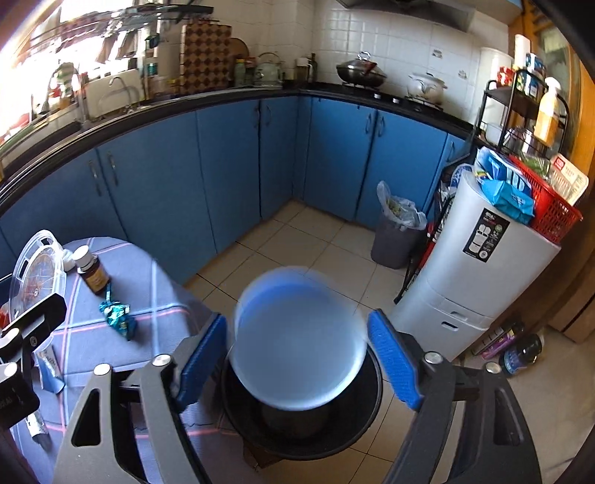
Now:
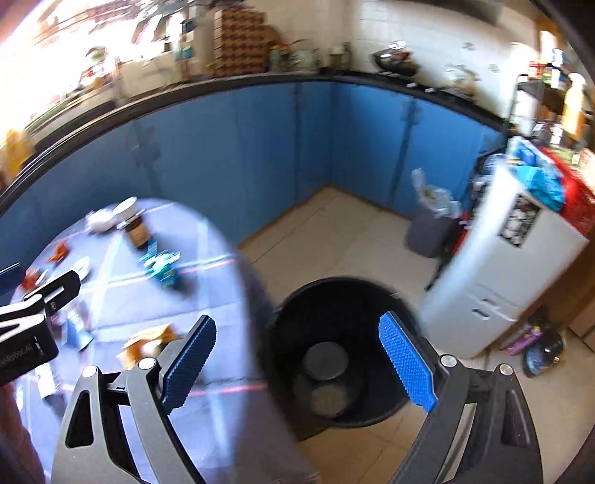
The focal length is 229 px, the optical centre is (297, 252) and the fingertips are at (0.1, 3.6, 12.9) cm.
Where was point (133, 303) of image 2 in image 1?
[97, 350]
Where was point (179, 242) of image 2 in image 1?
[134, 287]
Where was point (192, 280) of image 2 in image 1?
[147, 327]
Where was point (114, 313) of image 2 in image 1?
[82, 359]
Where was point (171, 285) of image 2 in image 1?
[126, 336]
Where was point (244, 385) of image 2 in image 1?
[196, 430]
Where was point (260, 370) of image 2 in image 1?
[211, 414]
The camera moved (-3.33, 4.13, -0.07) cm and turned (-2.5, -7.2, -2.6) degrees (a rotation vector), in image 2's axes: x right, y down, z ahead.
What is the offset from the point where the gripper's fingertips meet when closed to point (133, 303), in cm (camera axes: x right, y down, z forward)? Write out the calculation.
In image 1: (97, 350)
Lens distortion: too large to triangulate
Depth by eye ≈ 22.0 cm
Right of the camera ≈ -19.8 cm
Down from the camera ≈ 6.2 cm
Offset = (right, down, depth) - fingertips = (-19.8, 6.2, 22.0) - (0.1, 3.6, 12.9) = (-19.9, 2.6, 9.1) cm
Would the fingertips close on that exact spot? no
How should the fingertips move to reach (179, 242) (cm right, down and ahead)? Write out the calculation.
In image 1: (134, 287)
Lens distortion: too large to triangulate
Depth by eye ≈ 29.1 cm
Right of the camera ≈ -16.5 cm
Down from the camera ≈ -1.5 cm
Offset = (right, down, depth) - fingertips = (-16.5, -1.5, 29.1) - (0.1, 3.6, 12.9) = (-16.6, -5.1, 16.2) cm
Would the fingertips close on that exact spot? no
